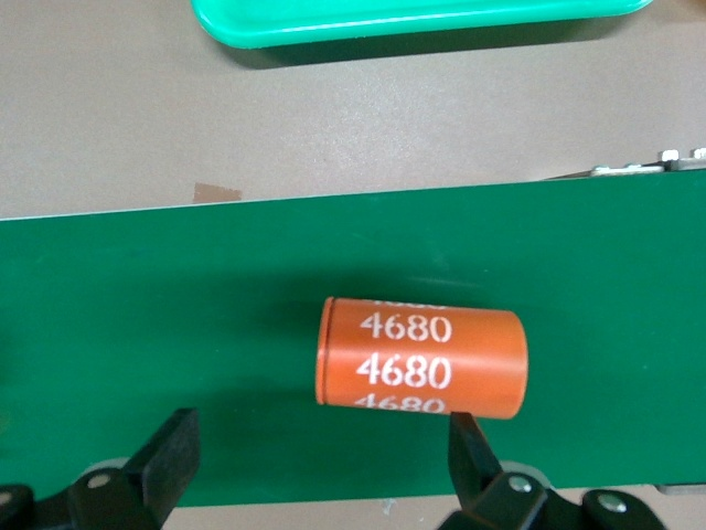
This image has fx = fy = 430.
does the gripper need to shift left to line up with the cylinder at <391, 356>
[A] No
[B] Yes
[A] No
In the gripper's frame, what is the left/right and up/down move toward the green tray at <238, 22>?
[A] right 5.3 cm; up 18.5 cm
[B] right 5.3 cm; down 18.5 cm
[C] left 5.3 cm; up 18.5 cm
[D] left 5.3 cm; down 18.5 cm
[C] left 5.3 cm; up 18.5 cm
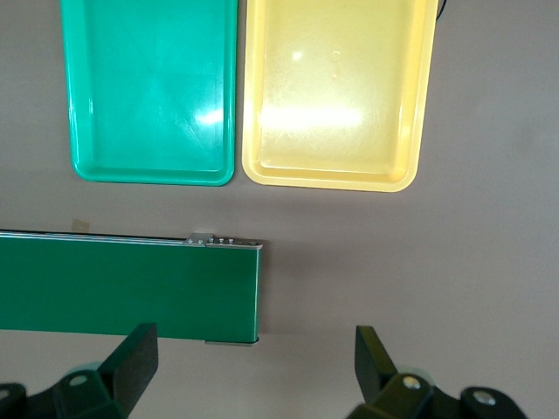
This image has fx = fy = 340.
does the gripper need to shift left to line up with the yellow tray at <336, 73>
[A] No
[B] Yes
[A] No
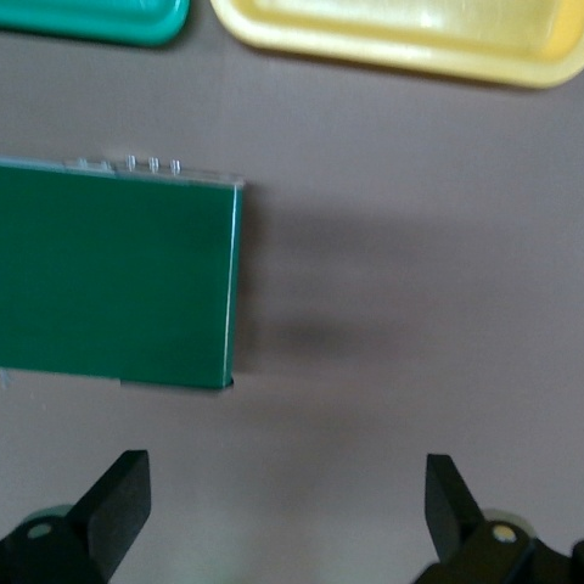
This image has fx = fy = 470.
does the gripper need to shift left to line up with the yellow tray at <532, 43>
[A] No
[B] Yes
[A] No
